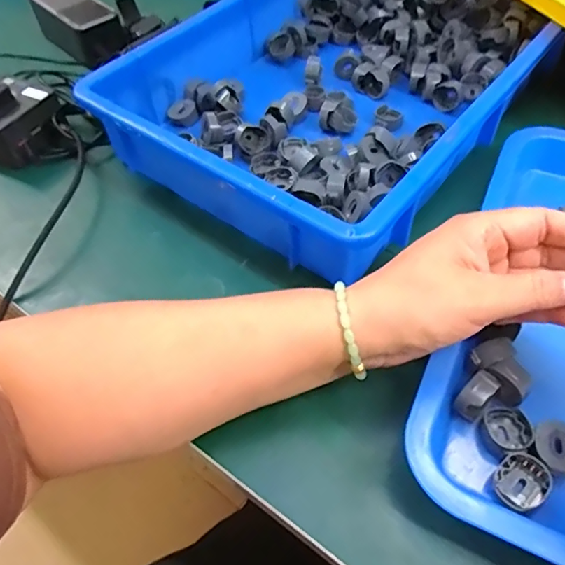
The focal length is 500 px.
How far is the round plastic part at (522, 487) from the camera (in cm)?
27.7
